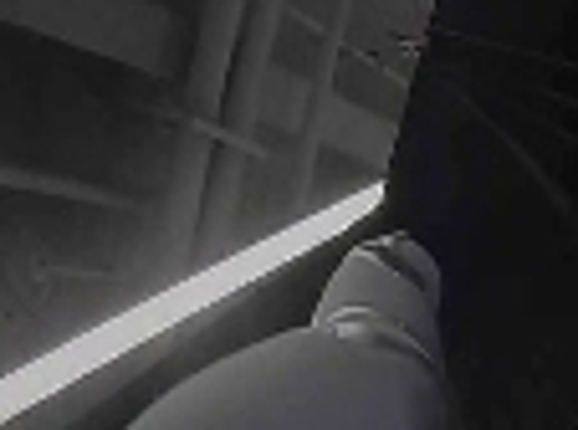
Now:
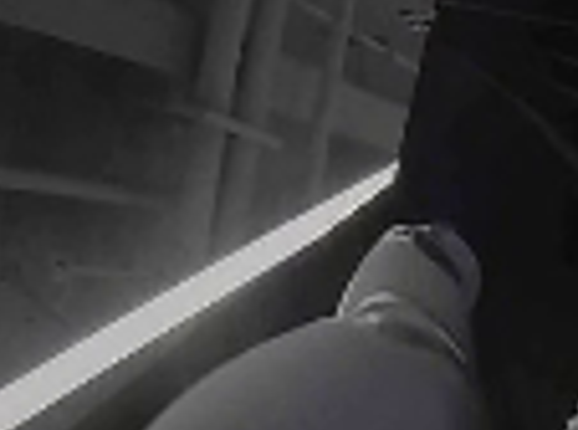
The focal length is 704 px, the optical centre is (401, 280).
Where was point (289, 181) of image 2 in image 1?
[274, 192]
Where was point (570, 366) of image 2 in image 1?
[548, 410]
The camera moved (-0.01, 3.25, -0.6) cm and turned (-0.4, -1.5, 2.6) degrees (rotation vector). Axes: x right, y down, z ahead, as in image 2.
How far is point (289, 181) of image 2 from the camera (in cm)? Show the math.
Same point in image 1: (274, 192)
Lens distortion: too large to triangulate
Depth ~ 270.0 cm
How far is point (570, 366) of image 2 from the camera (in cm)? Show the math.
Same point in image 1: (548, 410)
Lens distortion: too large to triangulate
Depth ~ 98.0 cm
